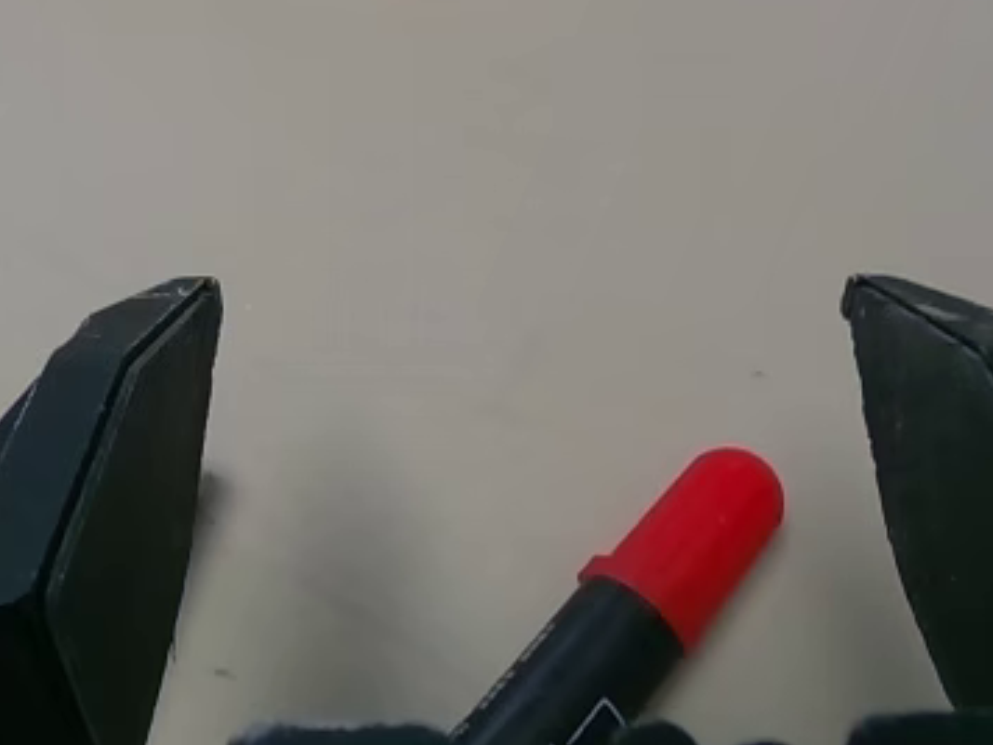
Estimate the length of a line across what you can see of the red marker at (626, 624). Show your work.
True size ≈ 1.6 cm
Endpoints: (577, 584), (672, 662)
Size in pixels = sqrt((672 - 577)^2 + (662 - 584)^2) = 123 px
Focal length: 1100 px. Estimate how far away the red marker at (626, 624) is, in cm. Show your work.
Depth = focal length * true size / size in pixels = 1100 * 1.6 / 123 = 14.3 cm
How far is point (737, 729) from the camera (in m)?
0.157
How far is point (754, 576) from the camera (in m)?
0.169
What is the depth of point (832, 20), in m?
0.228
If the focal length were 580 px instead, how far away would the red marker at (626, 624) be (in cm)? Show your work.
Depth = focal length * true size / size in pixels = 580 * 1.6 / 123 = 7.5 cm
